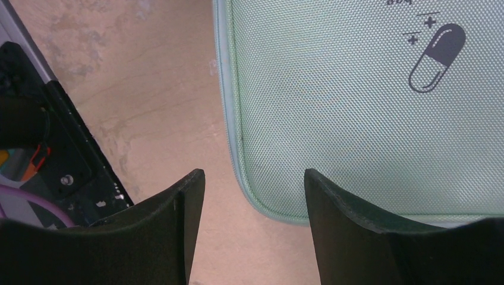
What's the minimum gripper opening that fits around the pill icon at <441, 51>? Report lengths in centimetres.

1.7cm wide.

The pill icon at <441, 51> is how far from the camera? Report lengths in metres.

Somewhere near 0.143m.

